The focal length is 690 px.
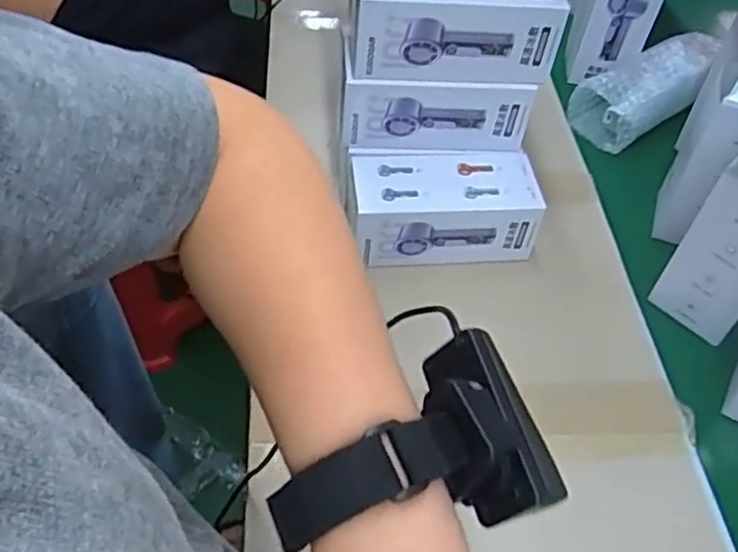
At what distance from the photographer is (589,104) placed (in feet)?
2.49

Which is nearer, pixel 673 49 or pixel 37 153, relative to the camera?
pixel 37 153

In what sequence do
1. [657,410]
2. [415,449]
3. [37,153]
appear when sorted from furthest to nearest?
[657,410], [415,449], [37,153]

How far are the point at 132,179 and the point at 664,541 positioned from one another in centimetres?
43.5

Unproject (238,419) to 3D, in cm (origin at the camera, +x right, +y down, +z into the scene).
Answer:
(-9.6, 10.5, 51.0)

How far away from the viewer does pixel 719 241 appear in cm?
54.0

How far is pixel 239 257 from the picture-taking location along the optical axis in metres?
0.26

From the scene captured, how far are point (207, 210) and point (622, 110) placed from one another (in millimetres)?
612

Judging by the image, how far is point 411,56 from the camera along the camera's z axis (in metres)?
0.54

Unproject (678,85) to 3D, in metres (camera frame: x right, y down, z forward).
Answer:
(0.334, -0.206, 0.729)

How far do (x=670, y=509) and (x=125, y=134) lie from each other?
44.0 centimetres

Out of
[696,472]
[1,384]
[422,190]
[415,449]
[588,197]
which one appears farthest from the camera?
[588,197]

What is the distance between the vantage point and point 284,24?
0.90 metres

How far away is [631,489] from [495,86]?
33.4 centimetres

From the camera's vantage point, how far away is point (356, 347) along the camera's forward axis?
0.25m

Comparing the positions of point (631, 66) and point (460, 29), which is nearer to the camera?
point (460, 29)

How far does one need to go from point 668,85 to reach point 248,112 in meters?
0.60

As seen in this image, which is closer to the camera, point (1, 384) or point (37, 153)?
point (1, 384)

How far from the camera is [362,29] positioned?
532 millimetres

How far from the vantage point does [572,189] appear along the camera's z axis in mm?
724

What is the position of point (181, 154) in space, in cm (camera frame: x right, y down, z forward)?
(-6.8, -4.4, 25.0)

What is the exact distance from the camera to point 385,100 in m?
0.58
